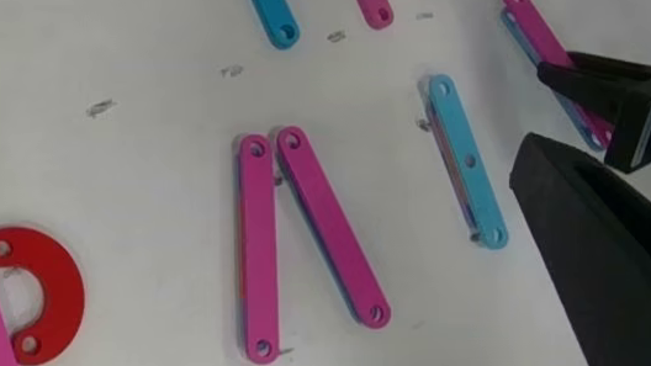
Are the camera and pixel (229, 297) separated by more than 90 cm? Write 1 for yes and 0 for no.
0
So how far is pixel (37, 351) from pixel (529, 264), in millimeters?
340 mm
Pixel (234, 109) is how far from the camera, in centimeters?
It's 48 cm away.
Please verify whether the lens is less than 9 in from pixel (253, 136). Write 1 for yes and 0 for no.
0
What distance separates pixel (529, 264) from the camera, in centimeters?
It's about 58 cm away.
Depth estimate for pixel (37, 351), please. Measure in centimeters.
That's 38 cm.
